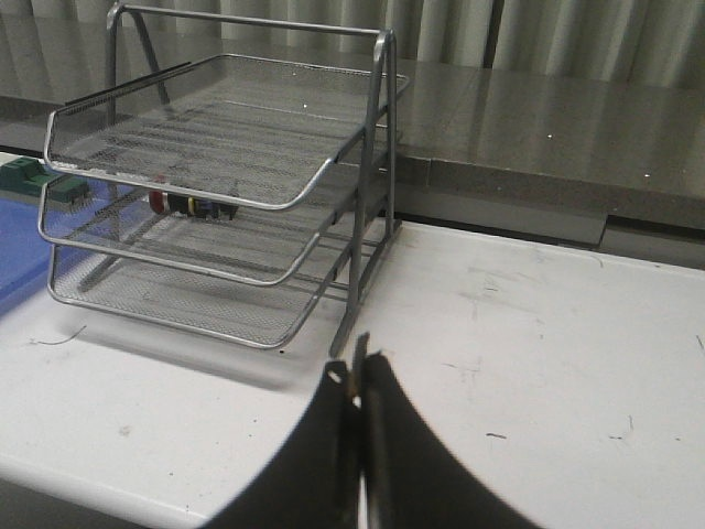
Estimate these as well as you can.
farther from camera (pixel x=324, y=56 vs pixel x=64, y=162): pixel x=324, y=56
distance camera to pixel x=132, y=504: 37 cm
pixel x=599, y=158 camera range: 72 cm
